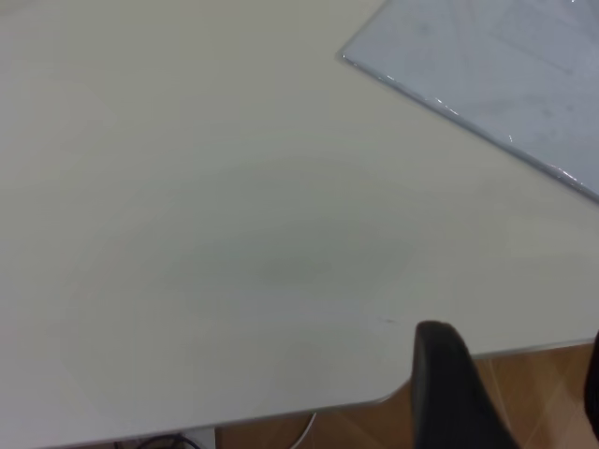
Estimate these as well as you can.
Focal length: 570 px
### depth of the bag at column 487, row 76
59 cm

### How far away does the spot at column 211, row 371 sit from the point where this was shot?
46 cm

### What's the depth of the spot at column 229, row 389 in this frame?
45 cm

